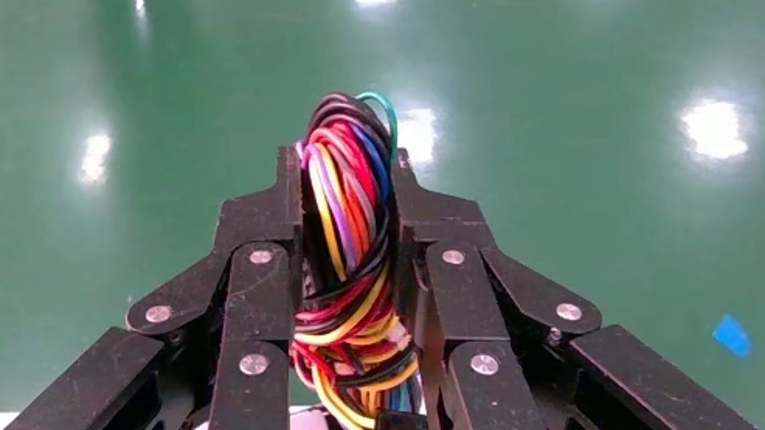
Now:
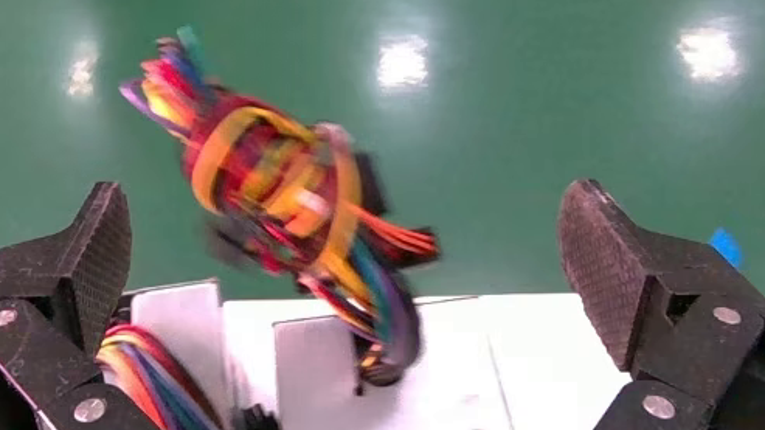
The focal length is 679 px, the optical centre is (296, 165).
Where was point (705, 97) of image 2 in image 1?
[703, 183]
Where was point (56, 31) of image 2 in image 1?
[72, 126]
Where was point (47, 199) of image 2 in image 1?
[59, 292]
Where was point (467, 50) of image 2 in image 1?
[469, 140]
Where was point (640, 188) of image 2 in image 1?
[645, 276]
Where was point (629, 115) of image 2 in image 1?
[630, 203]
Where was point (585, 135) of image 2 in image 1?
[588, 223]
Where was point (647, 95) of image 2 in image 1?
[648, 182]
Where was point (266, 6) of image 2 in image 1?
[273, 101]
